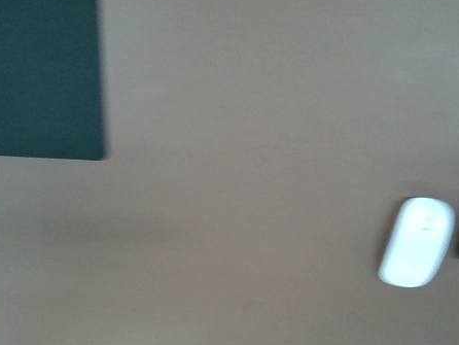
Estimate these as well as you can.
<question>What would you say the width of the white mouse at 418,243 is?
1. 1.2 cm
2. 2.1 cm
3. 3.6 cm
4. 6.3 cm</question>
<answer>4.</answer>
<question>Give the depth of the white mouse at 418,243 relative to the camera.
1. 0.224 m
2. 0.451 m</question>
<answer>2.</answer>
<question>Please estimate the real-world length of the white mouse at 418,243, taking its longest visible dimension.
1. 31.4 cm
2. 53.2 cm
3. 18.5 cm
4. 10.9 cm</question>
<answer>4.</answer>
